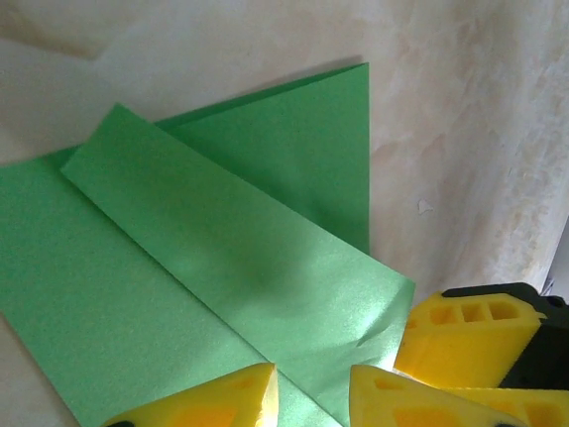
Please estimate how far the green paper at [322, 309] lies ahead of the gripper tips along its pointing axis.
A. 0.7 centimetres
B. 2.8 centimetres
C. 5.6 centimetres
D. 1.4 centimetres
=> B
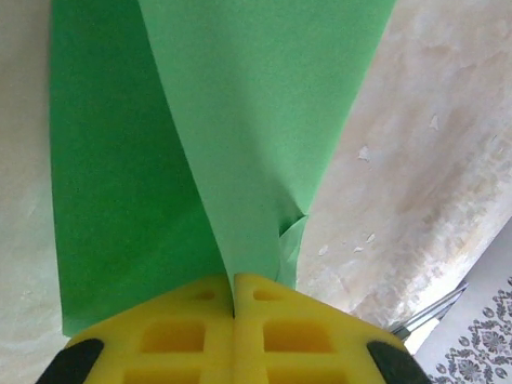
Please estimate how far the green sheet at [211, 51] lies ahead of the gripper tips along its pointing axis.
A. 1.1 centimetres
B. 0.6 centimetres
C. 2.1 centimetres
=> C
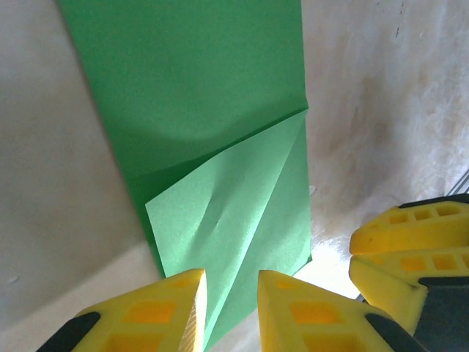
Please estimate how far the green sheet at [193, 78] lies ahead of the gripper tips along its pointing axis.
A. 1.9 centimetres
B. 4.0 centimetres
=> B
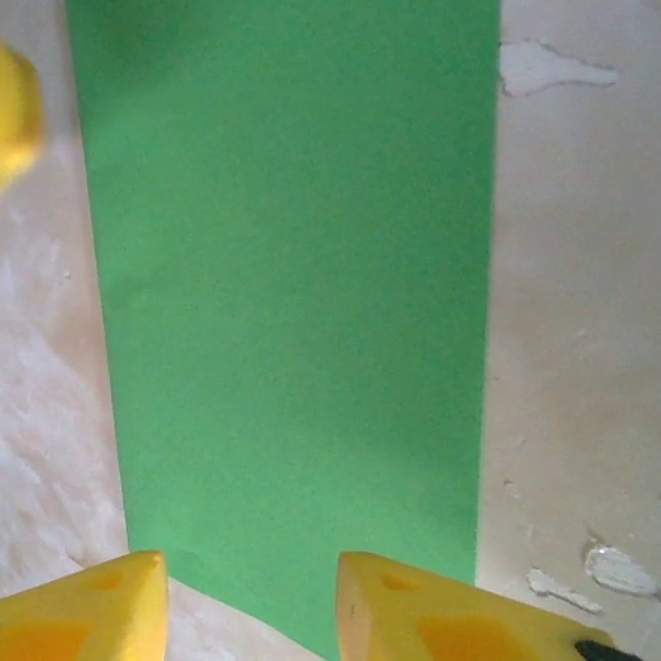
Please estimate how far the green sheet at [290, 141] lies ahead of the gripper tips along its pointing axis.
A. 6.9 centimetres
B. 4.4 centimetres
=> B
